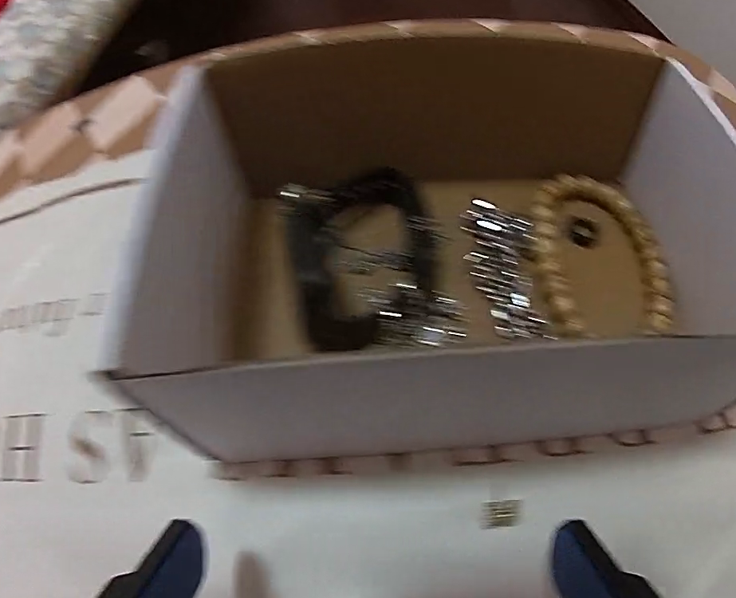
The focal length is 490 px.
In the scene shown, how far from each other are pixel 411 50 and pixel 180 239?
0.10m

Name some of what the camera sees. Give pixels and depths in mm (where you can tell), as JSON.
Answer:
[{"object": "gold bead necklace", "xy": [612, 254]}, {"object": "black necklace", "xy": [357, 262]}, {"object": "open white cardboard box", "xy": [453, 398], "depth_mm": 109}]

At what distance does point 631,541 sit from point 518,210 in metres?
0.14

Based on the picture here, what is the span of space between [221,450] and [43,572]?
93 millimetres

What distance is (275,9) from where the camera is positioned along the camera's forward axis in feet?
4.33

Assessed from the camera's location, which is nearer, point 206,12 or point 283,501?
point 283,501

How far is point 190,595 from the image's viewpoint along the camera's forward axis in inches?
3.57

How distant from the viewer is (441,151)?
19.4cm

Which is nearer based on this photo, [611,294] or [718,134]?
[718,134]

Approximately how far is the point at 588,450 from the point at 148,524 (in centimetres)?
14.9

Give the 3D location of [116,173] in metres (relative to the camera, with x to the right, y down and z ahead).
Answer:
(-0.135, -0.074, 0.238)

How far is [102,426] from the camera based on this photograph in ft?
0.52

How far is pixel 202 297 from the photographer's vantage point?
0.15 meters

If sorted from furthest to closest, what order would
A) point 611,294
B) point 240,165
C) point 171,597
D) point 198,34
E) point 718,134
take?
point 198,34, point 240,165, point 611,294, point 718,134, point 171,597

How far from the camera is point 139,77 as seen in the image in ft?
0.97

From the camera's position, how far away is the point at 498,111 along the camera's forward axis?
0.584ft

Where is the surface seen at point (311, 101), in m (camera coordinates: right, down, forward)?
(-0.021, -0.075, 0.173)

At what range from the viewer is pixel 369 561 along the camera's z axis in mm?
130
